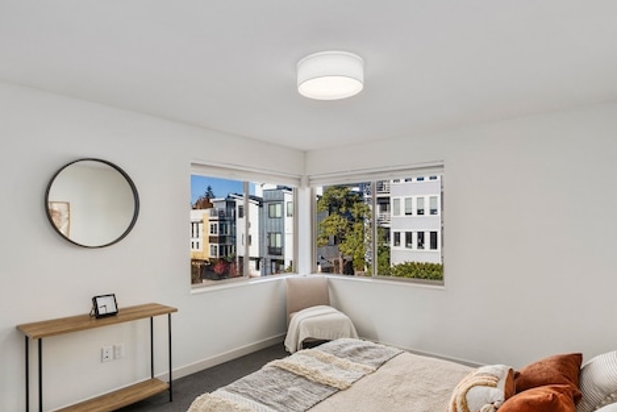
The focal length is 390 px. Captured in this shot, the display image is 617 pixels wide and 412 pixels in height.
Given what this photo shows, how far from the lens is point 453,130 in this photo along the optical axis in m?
4.06

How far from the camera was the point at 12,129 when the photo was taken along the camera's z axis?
261cm

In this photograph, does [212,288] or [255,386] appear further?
[212,288]

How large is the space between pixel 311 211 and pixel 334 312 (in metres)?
1.48

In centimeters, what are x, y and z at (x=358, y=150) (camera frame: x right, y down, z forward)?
(59, -65, 473)

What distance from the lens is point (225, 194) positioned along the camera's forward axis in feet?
14.4

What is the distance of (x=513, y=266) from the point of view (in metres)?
3.69

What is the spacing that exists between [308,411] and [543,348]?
264cm

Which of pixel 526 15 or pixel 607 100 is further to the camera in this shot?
pixel 607 100

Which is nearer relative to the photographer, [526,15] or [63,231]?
[526,15]

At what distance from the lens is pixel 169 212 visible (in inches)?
141

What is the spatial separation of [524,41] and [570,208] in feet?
6.16

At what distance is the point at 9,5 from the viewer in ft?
5.63

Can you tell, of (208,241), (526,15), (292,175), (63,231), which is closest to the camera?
(526,15)

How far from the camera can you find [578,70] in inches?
103

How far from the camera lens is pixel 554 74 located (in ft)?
8.79

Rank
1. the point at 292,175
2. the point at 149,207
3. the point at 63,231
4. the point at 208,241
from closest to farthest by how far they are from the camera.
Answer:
the point at 63,231 < the point at 149,207 < the point at 208,241 < the point at 292,175

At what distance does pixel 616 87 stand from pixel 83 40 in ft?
11.6

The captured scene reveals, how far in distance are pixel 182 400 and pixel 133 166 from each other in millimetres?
2034

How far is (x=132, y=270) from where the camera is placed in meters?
3.26

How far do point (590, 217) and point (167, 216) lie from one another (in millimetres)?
3663

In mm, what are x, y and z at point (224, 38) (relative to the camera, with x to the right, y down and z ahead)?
(-449, -876, 2062)

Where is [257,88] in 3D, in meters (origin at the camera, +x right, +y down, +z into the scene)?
(-0.38, -0.84, 2.82)
